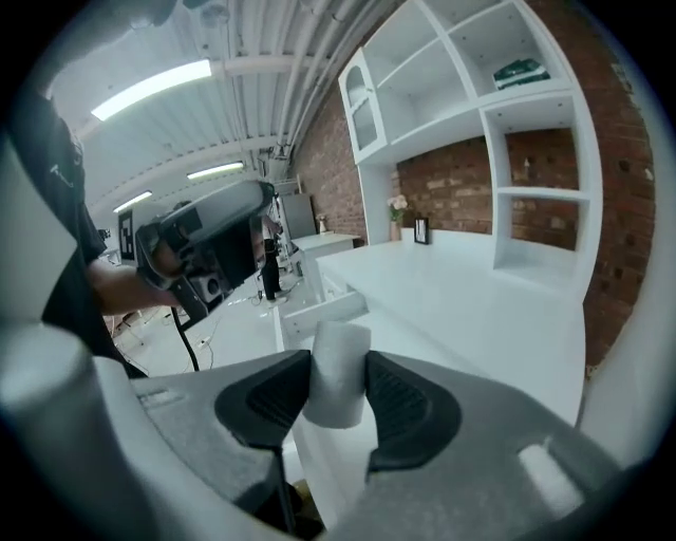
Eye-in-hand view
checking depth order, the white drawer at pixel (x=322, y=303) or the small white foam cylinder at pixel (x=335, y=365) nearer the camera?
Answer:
The small white foam cylinder.
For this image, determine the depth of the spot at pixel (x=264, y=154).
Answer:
3.143 m.
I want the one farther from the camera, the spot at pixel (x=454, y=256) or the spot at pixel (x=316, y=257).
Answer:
The spot at pixel (x=316, y=257).
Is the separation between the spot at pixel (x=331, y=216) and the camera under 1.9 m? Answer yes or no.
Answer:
No.
